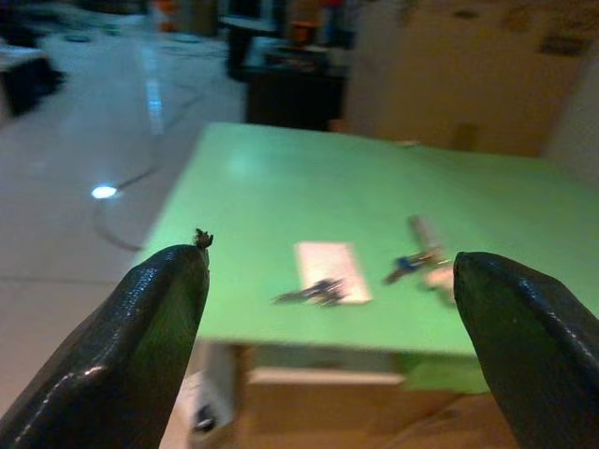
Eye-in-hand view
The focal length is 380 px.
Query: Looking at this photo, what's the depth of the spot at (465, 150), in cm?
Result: Maybe 73.1 cm.
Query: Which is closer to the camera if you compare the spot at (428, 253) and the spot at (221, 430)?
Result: The spot at (428, 253) is nearer.
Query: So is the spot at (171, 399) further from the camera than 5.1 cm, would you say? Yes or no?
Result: yes
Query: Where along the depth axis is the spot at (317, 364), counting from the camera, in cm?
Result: I'd estimate 29.8 cm.
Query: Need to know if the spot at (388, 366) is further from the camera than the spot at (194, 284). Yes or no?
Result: yes
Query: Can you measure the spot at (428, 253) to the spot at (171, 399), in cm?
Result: Around 33.8 cm, point to point.
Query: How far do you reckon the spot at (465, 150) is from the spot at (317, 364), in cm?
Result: I'd say 58.5 cm.
